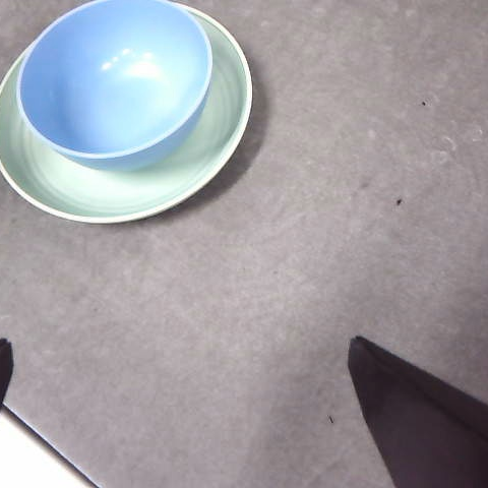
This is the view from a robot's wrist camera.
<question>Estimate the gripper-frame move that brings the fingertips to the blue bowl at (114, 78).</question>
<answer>left 2.1 inches, up 2.4 inches and forward 11.4 inches</answer>
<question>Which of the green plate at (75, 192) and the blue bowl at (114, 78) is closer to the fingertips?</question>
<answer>green plate</answer>
